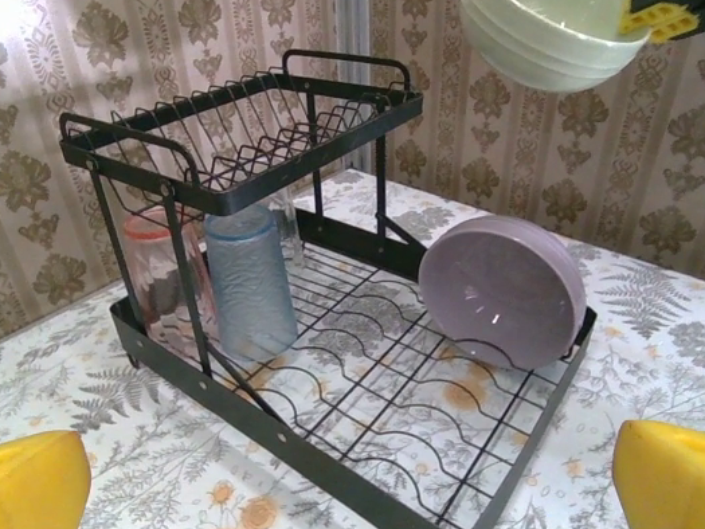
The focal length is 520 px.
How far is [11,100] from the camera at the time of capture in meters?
0.551

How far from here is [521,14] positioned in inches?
14.94

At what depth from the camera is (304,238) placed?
2.349 feet

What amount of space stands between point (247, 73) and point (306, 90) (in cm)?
24.0

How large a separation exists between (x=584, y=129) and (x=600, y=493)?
49.5 centimetres

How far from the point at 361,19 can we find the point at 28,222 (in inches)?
23.59

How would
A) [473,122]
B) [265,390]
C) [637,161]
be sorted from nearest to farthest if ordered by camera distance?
[265,390]
[637,161]
[473,122]

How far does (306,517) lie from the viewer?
410 mm

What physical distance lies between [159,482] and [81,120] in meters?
0.310

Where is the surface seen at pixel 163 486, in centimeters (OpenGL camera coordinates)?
(-16.0, -18.7, -43.5)

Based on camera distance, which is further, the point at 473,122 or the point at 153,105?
the point at 473,122

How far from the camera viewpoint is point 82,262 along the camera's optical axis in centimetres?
67.7

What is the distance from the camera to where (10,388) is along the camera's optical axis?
0.532 m

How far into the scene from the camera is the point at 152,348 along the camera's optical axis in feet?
1.648

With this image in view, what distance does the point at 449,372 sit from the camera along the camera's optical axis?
21.14 inches

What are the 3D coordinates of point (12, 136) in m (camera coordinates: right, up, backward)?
(-0.378, 0.143, -0.564)

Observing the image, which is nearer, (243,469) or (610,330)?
(243,469)

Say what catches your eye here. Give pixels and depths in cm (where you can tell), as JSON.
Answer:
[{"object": "rack", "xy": [359, 494], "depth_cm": 36.8}, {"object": "cream-green bowl", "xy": [545, 18]}]
